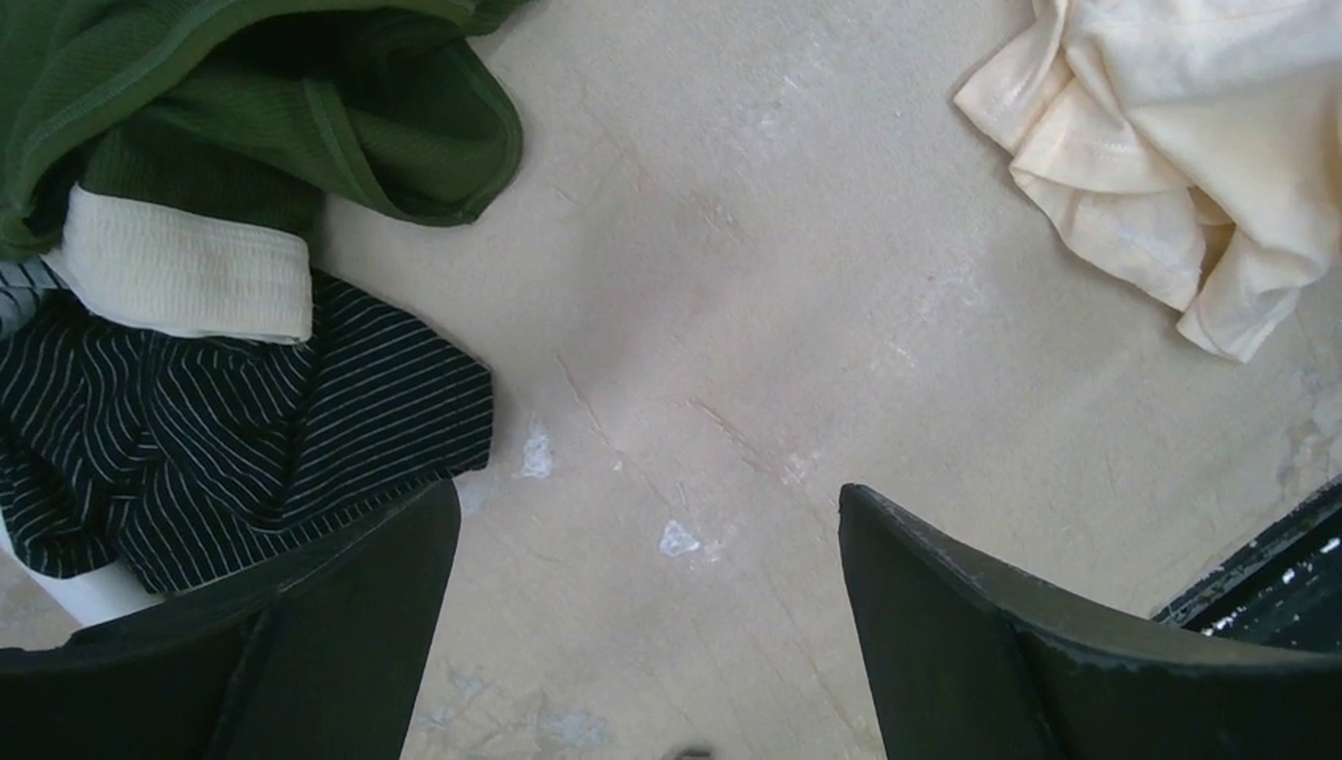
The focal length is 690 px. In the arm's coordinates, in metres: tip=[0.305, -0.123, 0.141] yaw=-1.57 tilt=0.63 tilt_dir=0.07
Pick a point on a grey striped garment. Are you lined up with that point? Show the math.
Grey striped garment: pixel (30, 281)
Spot straight below the gripper: (675, 376)
Offset right in the image: about -0.221 m
Offset up in the image: about 0.039 m
Image right, in the arm's axes = (cos(yaw), sin(yaw)) = (cos(-1.57), sin(-1.57)) = (0.001, -1.000)
Image up, in the arm's axes = (-sin(yaw), cos(yaw)) = (1.000, 0.001)
Move = offset right * image right + offset up * image up = -0.221 * (0.001, -1.000) + 0.039 * (1.000, 0.001) = (0.039, 0.221) m
Target = tip + move = (0.305, -0.123) + (0.039, 0.221) = (0.344, 0.098) m
Distance to move = sqrt(0.039^2 + 0.221^2) = 0.224 m
Lined up (within 0.02 m)? 0.224 >= 0.02, so no
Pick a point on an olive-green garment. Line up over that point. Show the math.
Olive-green garment: pixel (220, 110)
Spot straight below the gripper: (675, 376)
Offset right in the image: about -0.128 m
Offset up in the image: about 0.090 m
Image right, in the arm's axes = (cos(yaw), sin(yaw)) = (cos(-1.57), sin(-1.57)) = (0.001, -1.000)
Image up, in the arm's axes = (-sin(yaw), cos(yaw)) = (1.000, 0.001)
Move = offset right * image right + offset up * image up = -0.128 * (0.001, -1.000) + 0.090 * (1.000, 0.001) = (0.090, 0.128) m
Target = tip + move = (0.305, -0.123) + (0.090, 0.128) = (0.395, 0.005) m
Distance to move = sqrt(0.090^2 + 0.128^2) = 0.156 m
Lined up to begin with (within 0.02 m)? 0.156 >= 0.02, so no
